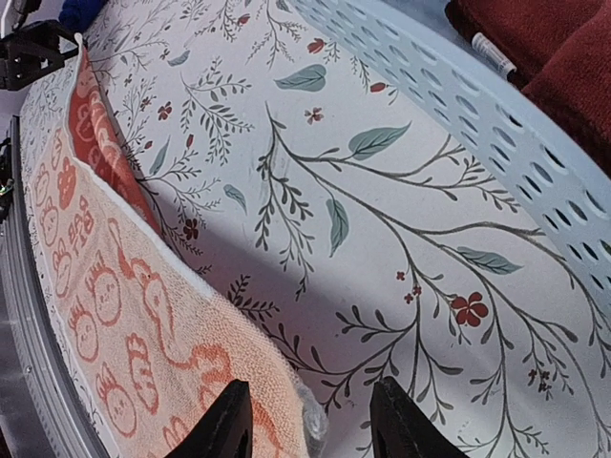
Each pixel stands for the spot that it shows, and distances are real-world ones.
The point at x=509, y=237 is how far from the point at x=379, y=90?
3.8 inches.
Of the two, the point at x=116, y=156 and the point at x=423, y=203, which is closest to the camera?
The point at x=423, y=203.
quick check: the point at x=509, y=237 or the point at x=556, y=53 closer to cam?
The point at x=556, y=53.
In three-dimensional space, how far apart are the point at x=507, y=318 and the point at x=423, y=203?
2.5 inches.
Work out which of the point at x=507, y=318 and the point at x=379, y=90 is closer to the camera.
The point at x=507, y=318.
